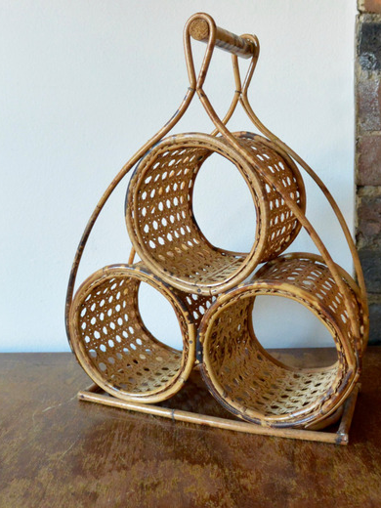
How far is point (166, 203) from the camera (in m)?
0.51
